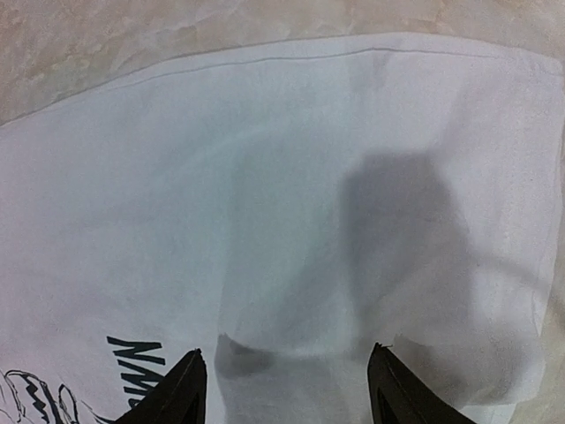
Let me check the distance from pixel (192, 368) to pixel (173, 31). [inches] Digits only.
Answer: 5.5
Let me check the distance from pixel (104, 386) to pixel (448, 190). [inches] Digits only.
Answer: 8.1
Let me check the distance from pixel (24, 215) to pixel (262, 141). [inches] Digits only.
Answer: 6.4
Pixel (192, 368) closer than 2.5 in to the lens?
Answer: no
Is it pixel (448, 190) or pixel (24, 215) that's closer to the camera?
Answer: pixel (448, 190)
